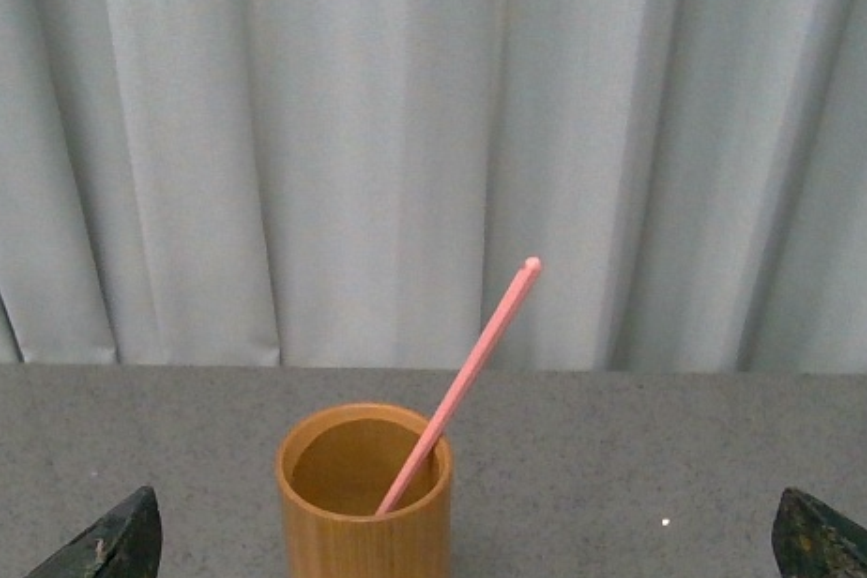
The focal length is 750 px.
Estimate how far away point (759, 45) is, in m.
0.528
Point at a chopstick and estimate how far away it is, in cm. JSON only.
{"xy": [460, 381], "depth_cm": 34.2}
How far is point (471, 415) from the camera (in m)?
0.582
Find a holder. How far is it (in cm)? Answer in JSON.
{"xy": [365, 554], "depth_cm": 32.5}
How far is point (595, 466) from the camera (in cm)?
53.3
